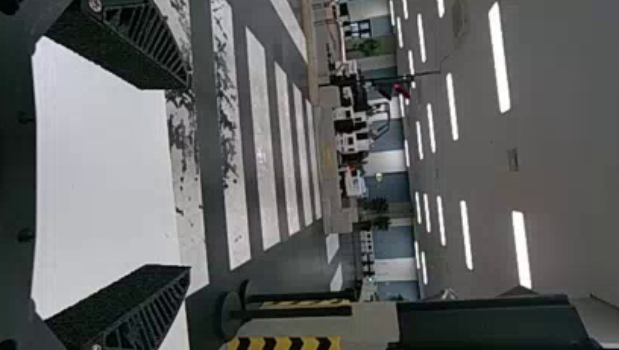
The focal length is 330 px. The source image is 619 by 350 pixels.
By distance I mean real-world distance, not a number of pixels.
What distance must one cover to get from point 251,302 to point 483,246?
13.119 feet

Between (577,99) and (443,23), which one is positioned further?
(443,23)

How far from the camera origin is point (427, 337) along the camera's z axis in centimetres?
139.8

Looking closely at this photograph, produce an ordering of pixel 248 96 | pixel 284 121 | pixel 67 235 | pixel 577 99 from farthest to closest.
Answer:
pixel 284 121 → pixel 248 96 → pixel 577 99 → pixel 67 235

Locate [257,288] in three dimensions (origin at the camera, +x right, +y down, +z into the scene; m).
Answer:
(-0.468, 1.017, 2.939)

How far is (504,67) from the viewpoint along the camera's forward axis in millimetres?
3721

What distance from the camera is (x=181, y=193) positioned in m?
1.952

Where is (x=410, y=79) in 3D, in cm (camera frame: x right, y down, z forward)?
(194.5, -184.7, 633.7)

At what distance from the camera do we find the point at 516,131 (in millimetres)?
3588

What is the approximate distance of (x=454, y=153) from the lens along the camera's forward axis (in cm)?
639.8

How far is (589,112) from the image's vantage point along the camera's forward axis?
93.27 inches

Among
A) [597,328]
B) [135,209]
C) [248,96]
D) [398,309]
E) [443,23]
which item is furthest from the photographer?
[443,23]

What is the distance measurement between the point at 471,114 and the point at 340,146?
432.1 centimetres

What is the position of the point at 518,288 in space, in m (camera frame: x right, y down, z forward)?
(1.010, 0.552, 1.576)

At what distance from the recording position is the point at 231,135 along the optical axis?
2.719 m

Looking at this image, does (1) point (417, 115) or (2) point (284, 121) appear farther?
(1) point (417, 115)

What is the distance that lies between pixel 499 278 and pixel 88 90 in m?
5.241

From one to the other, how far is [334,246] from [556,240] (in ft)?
16.778

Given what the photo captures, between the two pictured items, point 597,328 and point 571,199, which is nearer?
point 597,328

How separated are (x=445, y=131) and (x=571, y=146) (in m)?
4.495

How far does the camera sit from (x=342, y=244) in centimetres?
895.1

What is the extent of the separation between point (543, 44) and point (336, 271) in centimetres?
586.1

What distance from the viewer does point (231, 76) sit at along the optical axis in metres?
2.832
